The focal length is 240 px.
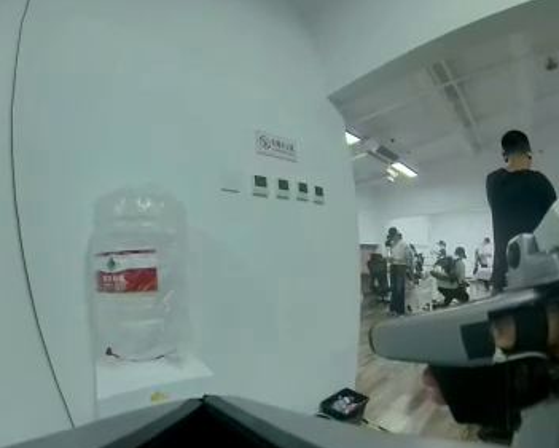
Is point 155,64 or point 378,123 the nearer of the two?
point 155,64

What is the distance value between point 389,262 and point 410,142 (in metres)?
2.69

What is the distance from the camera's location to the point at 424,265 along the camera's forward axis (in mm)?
5733

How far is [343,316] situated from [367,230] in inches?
193.69

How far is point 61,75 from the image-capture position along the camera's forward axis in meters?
0.55

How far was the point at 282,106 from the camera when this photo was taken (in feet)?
4.16

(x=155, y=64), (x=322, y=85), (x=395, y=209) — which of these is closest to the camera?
(x=155, y=64)

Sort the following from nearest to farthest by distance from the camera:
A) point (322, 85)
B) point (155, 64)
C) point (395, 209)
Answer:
point (155, 64), point (322, 85), point (395, 209)

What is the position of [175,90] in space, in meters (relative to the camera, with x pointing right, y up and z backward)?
(-0.364, 0.541, -0.851)

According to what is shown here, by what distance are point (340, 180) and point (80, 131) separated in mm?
1347

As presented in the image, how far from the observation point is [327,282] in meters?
1.33

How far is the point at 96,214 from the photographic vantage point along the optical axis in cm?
47.6

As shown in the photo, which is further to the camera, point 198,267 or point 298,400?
point 298,400

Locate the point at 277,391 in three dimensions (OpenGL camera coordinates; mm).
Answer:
(36, -794, -1004)

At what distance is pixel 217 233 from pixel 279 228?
32.4 cm

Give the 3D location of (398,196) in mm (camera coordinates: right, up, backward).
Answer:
(3006, 736, -6248)

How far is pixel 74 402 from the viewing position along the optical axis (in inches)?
16.21

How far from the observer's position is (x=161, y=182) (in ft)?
2.49

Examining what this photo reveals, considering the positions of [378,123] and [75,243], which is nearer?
[75,243]

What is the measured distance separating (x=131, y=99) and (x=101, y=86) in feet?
0.38

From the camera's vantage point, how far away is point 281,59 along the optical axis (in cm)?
134.7

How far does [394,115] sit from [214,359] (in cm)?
491.7

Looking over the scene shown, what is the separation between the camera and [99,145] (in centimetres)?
62.2
